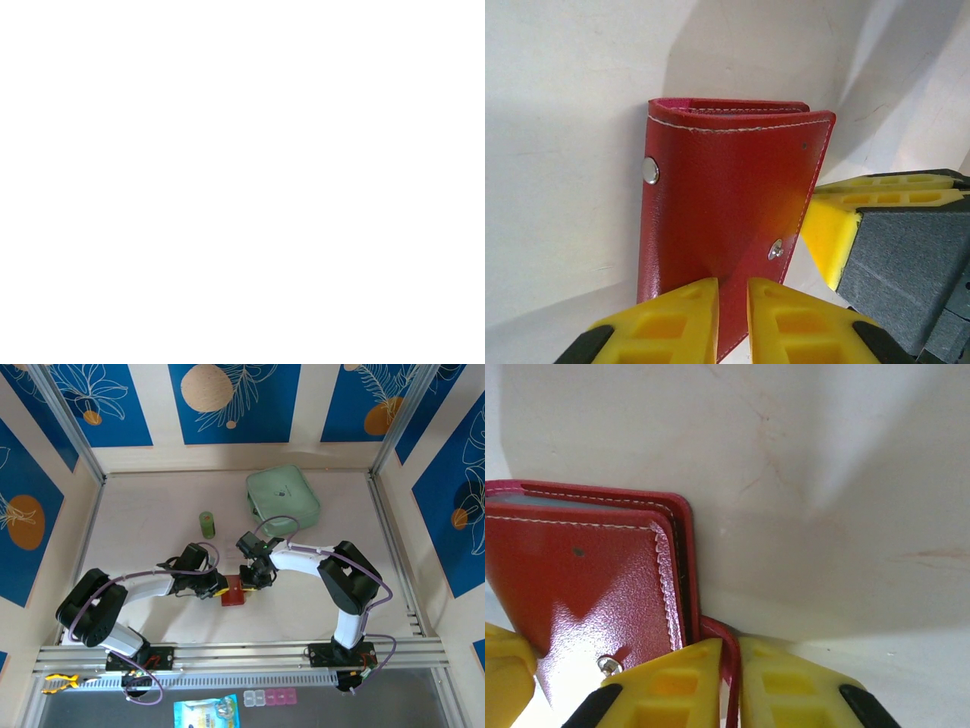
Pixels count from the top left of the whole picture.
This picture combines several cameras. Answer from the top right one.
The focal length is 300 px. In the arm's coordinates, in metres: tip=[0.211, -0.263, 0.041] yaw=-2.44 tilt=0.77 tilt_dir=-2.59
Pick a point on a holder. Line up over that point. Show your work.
Holder: at (727, 189)
Going straight down, the gripper lands at: (722, 283)
Offset right in the image ~ 0.002 m
Offset up in the image ~ 0.035 m
Image right, in the arm's axes = (cos(yaw), sin(yaw)) = (cos(-2.44), sin(-2.44)) = (-0.764, -0.645)
Image up, in the arm's axes = (-sin(yaw), cos(yaw)) = (0.645, -0.764)
Move = offset right * image right + offset up * image up = 0.002 * (-0.764, -0.645) + 0.035 * (0.645, -0.764) = (0.021, -0.028) m
New position = tip + move = (0.211, -0.263) + (0.021, -0.028) = (0.232, -0.291) m
Length of the move = sqrt(0.021**2 + (-0.028)**2) = 0.035 m
Already lined up (within 0.02 m)? 0.035 >= 0.02, so no
